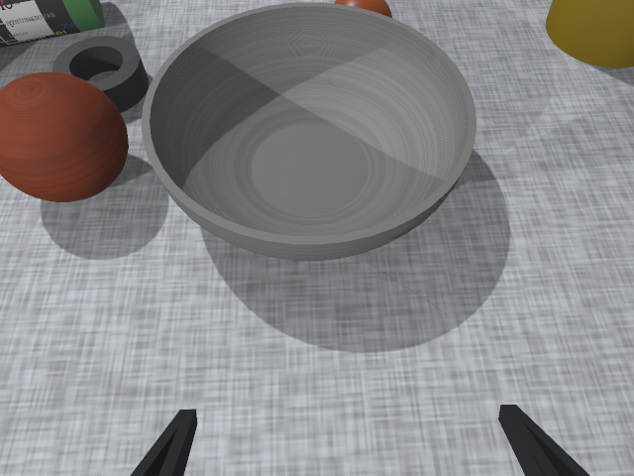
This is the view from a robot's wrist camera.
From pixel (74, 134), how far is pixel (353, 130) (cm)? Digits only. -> 14.8
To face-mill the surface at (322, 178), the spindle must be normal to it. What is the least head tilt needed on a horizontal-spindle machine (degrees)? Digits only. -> 90
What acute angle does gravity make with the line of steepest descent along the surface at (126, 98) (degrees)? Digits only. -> 0
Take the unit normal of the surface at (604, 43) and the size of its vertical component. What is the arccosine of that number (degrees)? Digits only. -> 83
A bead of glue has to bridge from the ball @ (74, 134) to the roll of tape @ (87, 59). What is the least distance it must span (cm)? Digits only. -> 1.8
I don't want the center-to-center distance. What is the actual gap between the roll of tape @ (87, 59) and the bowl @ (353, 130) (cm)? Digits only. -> 4.7
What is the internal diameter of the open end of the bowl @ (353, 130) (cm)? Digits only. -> 15.0
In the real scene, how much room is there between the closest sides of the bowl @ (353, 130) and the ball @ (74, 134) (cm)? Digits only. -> 1.7
